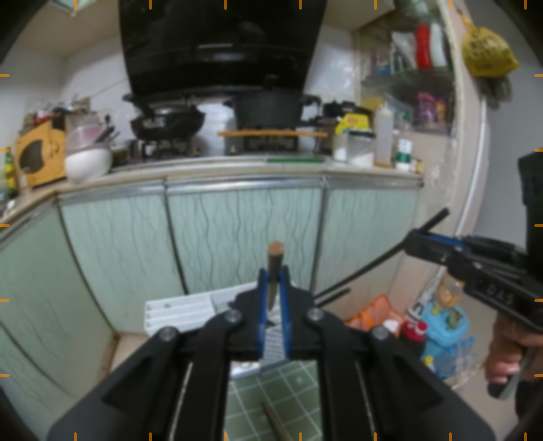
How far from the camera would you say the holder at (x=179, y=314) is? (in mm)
~257 mm.
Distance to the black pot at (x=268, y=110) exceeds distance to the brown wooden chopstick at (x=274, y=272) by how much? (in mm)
~567 mm.
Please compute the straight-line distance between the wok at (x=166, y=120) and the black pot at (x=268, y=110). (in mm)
~366 mm.
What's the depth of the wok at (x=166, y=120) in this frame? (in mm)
~590 mm.
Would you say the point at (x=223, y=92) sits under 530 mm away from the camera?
No.
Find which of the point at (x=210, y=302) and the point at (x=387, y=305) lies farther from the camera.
The point at (x=387, y=305).
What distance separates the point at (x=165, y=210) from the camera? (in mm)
~536 mm.
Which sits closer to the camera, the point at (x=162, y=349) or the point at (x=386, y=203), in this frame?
The point at (x=162, y=349).
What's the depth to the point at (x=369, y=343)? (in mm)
~62 mm.
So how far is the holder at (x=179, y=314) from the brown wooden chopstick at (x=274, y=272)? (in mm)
~220 mm.
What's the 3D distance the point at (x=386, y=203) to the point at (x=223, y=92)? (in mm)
~911 mm.
